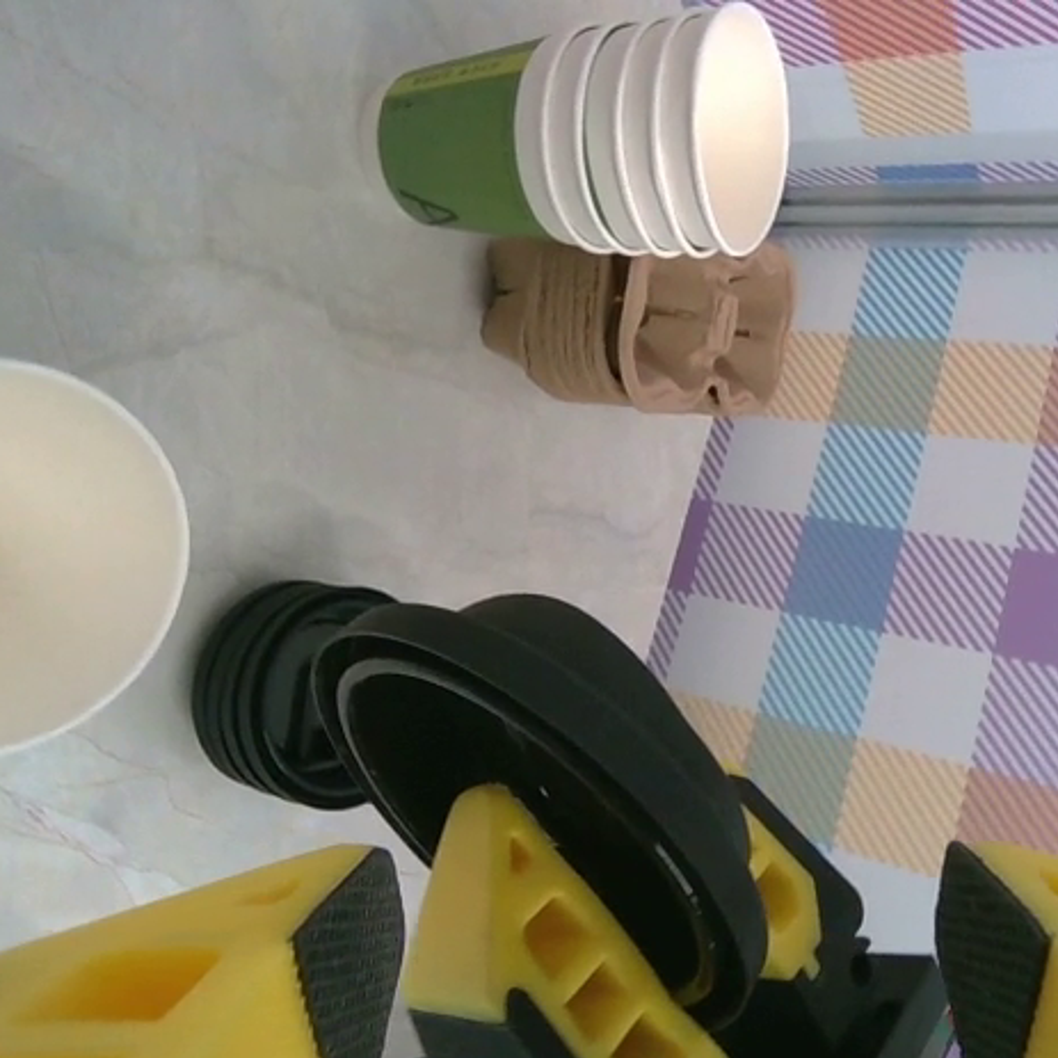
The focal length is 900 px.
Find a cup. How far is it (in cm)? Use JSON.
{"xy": [62, 497], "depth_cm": 24.1}
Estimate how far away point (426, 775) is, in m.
0.158
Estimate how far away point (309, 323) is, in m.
0.385
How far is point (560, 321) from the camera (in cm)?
43.5
